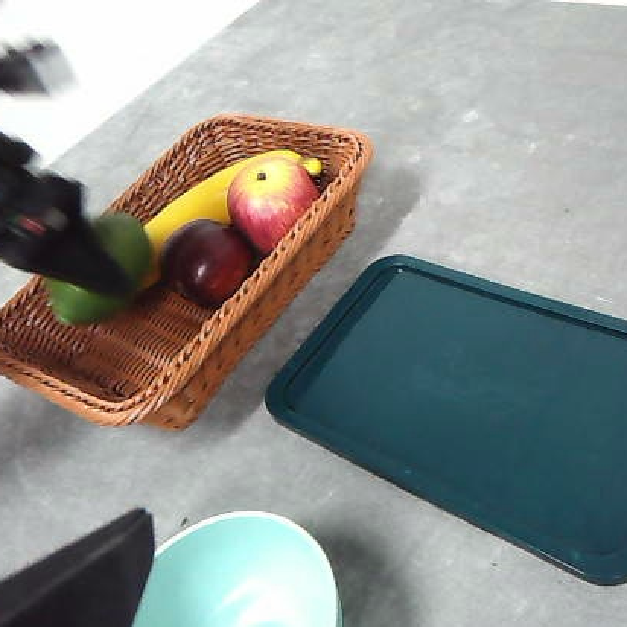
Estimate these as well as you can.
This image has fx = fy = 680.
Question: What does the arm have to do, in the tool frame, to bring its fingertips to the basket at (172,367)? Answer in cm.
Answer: left: 14.3 centimeters, down: 8.4 centimeters, forward: 29.1 centimeters

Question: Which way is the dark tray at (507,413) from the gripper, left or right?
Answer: right

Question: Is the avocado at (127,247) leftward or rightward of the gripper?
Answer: left

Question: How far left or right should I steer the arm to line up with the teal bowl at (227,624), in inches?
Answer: left: 3.9 inches

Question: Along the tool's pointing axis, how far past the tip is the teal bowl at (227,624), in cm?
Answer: 19.7 centimeters

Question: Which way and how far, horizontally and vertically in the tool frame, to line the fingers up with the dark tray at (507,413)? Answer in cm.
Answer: right: 6.2 centimeters, down: 10.8 centimeters

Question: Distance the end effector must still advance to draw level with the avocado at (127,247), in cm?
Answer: 37.2 centimeters

